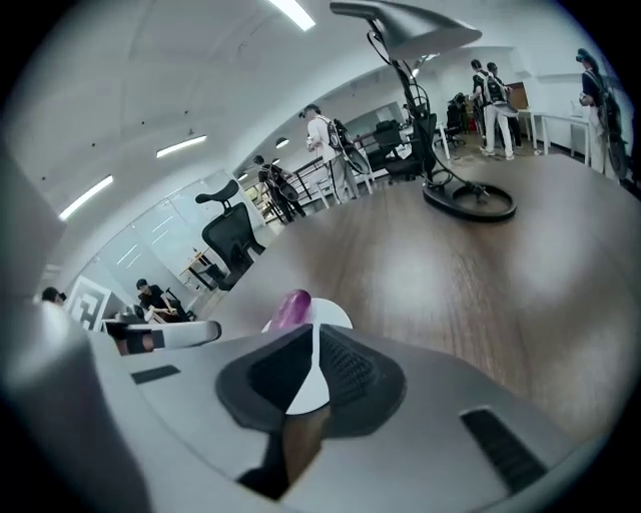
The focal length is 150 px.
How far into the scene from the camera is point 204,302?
9.121 feet

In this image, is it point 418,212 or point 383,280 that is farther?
point 418,212

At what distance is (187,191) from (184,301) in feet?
9.164

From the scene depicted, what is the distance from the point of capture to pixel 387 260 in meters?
0.234

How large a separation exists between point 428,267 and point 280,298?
263mm

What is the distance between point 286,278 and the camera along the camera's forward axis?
0.341m

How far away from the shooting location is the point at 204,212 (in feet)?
11.319

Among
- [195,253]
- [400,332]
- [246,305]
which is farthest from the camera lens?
[195,253]

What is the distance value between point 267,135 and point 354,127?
2.447 m

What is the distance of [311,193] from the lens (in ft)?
13.384

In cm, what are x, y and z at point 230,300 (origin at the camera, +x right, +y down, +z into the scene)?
(-26.1, 13.8, 39.8)

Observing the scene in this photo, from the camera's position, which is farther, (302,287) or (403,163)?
(403,163)

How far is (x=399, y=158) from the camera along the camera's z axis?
75.42 inches

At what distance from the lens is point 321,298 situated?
0.242 m

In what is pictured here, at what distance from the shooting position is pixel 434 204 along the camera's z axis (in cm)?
27.3

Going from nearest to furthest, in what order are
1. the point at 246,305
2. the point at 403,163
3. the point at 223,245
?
the point at 246,305 < the point at 223,245 < the point at 403,163

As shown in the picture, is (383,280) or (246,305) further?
(246,305)

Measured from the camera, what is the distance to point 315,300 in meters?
0.241

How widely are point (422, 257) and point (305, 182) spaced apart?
4301 mm

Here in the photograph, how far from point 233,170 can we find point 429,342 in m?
5.473

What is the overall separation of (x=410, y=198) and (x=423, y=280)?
0.264m

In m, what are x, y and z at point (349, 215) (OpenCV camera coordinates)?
(0.088, -0.112, 0.442)

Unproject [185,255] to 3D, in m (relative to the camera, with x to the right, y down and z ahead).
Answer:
(-3.276, 0.069, 3.003)
